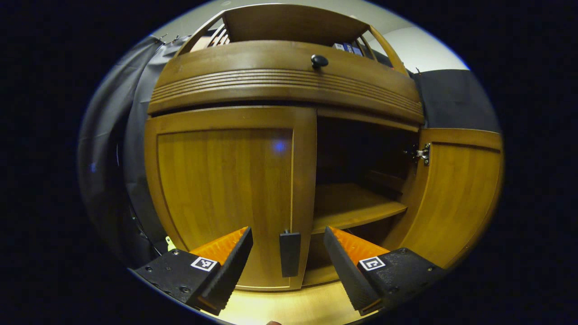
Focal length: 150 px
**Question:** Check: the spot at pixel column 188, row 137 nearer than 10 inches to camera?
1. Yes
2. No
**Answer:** 1. Yes

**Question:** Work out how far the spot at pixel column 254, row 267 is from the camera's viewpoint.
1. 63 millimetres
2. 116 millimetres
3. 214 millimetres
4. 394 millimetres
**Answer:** 3. 214 millimetres

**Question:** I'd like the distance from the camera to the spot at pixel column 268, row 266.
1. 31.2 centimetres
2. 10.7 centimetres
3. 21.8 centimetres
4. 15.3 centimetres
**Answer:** 3. 21.8 centimetres

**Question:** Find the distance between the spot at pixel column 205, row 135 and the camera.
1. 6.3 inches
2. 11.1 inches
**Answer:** 1. 6.3 inches

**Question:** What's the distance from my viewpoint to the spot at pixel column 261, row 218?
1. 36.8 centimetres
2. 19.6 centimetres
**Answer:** 2. 19.6 centimetres

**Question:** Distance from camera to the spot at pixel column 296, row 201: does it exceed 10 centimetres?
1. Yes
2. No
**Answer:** 1. Yes

